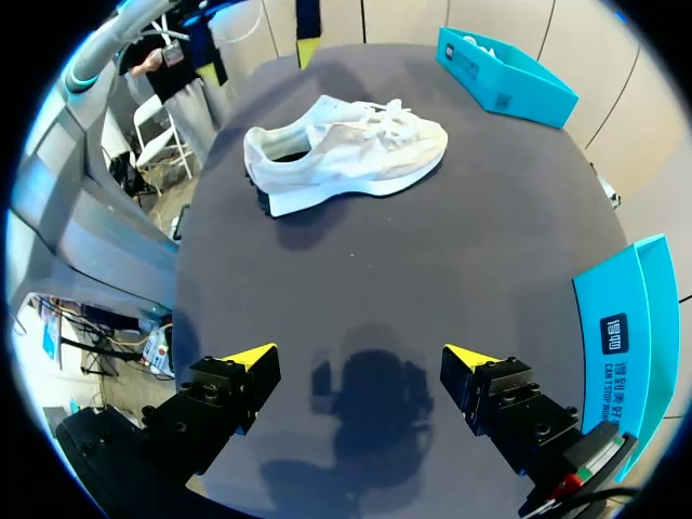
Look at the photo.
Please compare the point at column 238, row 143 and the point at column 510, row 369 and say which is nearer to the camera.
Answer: the point at column 510, row 369
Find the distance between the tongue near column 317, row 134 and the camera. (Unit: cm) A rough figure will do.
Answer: 25 centimetres
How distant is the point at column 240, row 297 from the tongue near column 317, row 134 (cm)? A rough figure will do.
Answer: 23 centimetres
